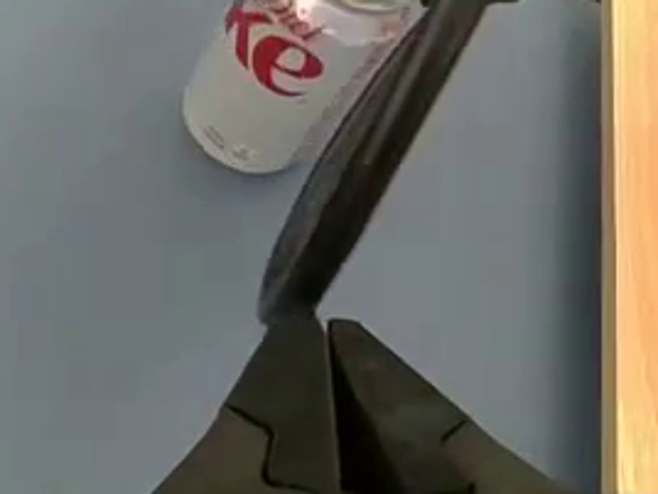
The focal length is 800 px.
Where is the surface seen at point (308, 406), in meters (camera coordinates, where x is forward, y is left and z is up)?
(0.076, 0.002, -0.015)

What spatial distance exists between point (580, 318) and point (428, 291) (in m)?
0.076

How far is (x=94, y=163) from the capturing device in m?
0.373

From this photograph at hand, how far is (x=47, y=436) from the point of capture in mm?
313

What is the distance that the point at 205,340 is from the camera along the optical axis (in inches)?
13.64

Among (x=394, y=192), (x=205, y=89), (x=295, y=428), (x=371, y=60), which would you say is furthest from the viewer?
(x=394, y=192)

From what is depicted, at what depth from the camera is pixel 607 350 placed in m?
0.347

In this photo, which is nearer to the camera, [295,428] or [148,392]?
[295,428]

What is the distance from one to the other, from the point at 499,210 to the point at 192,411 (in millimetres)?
186

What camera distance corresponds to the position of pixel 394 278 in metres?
0.381

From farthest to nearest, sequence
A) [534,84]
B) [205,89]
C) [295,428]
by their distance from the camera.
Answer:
[534,84] > [205,89] > [295,428]

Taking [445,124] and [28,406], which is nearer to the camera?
[28,406]

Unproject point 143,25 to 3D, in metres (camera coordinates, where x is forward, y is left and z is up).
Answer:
(0.416, 0.100, 0.119)

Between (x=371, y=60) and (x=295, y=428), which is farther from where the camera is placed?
(x=371, y=60)

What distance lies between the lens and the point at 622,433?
322 mm

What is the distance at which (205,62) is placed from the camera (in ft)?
1.153

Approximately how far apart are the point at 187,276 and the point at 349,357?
0.276 metres

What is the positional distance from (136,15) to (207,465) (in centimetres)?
39.3

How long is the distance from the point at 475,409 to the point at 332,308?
0.251 feet

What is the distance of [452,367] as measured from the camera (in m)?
0.367

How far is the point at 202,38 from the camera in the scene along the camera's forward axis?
1.383 ft

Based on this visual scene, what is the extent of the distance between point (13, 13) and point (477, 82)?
0.255 meters

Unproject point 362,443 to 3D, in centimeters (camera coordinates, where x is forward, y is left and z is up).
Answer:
(7.8, -0.3, -1.9)
